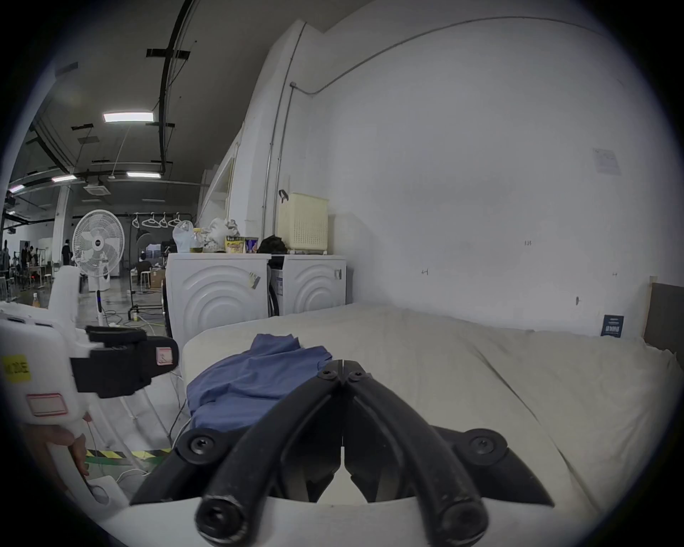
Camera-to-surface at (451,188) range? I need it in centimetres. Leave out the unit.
108.2
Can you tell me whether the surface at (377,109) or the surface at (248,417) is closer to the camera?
surface at (248,417)
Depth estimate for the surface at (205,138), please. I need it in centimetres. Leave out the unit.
371.1
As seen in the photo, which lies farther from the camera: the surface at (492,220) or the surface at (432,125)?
surface at (432,125)
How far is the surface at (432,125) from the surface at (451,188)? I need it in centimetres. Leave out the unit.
53.2
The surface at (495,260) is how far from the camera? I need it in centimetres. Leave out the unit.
91.8
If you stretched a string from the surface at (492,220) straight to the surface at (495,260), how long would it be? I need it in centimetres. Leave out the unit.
22.9
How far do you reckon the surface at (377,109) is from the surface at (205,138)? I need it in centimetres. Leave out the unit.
493.4
